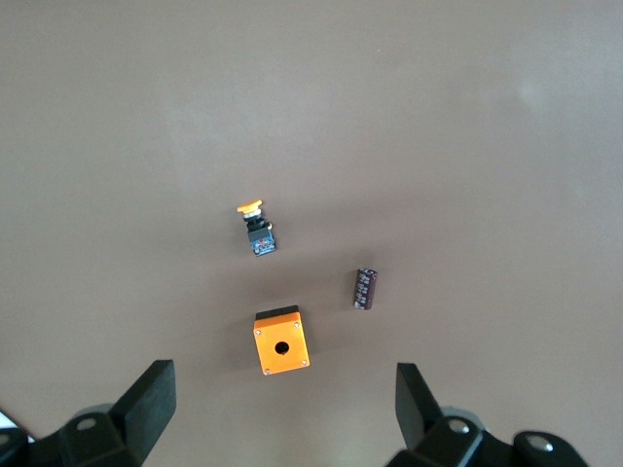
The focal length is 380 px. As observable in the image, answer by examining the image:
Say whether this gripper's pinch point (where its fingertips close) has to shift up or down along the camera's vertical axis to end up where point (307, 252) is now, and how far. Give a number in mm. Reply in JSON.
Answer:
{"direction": "up", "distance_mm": 32}

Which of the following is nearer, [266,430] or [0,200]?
[0,200]

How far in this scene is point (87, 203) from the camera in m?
0.56

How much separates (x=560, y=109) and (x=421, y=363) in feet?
1.58

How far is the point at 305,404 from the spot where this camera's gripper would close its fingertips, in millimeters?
551

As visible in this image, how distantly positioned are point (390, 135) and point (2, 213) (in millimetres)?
589

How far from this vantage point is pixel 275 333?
22.10 inches

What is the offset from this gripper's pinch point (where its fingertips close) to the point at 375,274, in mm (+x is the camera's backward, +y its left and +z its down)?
(-440, -109, 4)

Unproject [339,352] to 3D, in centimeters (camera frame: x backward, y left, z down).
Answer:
(-64.7, -4.3, 20.2)

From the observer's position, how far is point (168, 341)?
0.61 m

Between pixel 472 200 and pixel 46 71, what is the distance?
0.66m

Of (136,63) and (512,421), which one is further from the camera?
(512,421)

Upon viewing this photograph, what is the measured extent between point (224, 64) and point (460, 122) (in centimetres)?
36.9

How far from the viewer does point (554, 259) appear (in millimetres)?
653

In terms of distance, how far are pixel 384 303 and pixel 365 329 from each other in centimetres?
5.6

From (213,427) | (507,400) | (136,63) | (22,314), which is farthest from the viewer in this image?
(507,400)

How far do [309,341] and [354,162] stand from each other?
30.6 cm

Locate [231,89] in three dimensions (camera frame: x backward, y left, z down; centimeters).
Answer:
(-54.5, 12.0, -21.1)

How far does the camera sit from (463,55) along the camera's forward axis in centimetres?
56.9

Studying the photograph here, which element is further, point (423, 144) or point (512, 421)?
point (512, 421)

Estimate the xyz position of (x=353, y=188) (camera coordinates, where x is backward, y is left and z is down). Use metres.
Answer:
(-0.592, -0.063, -0.073)

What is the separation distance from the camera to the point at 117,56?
0.52 m

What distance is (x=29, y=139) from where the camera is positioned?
0.53 metres

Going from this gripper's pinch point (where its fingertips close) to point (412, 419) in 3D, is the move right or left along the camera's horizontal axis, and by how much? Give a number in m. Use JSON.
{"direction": "right", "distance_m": 0.043}

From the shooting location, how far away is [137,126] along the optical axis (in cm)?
54.2

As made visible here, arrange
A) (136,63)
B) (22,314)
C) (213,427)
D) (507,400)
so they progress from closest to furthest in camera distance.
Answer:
(136,63) < (22,314) < (213,427) < (507,400)

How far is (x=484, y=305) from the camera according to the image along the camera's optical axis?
0.66 metres
